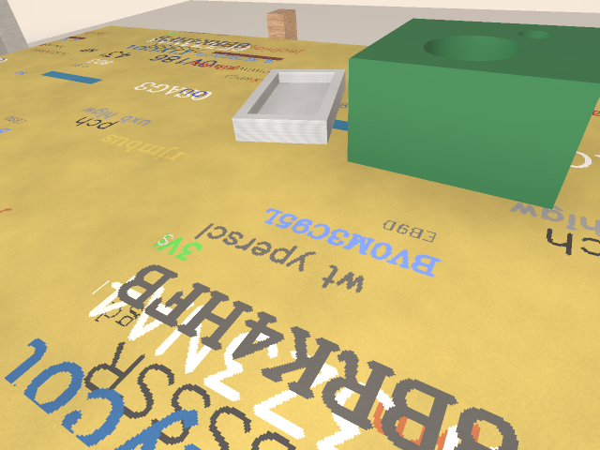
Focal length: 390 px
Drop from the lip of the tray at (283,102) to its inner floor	0.8 cm
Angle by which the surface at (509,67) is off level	0°
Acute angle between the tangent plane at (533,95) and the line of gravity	0°
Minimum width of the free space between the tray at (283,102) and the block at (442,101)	2.0 cm
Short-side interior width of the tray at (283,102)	4.4 cm
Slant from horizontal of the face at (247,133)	90°
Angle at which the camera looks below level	38°
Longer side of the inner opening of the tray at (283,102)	8.0 cm
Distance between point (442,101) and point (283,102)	13.0 cm
